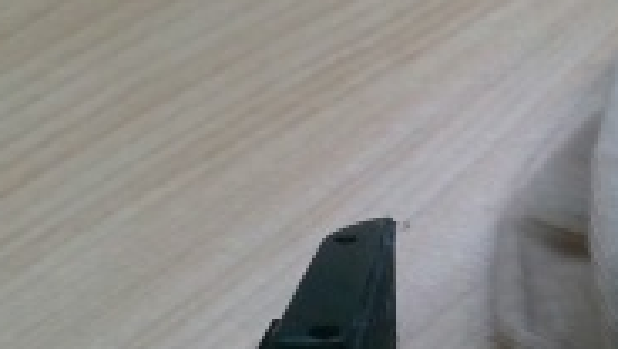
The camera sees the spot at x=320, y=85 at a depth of 18 cm.
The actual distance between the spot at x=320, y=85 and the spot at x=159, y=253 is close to 6 cm.
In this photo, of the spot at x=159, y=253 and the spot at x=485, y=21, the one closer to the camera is the spot at x=159, y=253.
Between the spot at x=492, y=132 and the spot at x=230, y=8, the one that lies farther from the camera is the spot at x=230, y=8.
